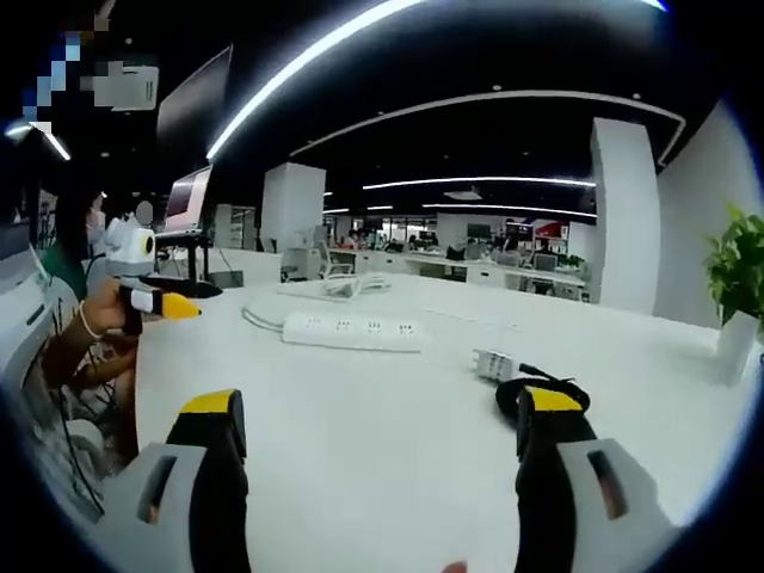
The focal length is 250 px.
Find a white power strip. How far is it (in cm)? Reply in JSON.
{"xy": [356, 333], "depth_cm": 34.4}
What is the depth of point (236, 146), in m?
3.671
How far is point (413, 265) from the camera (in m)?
3.076
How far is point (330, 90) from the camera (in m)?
2.439
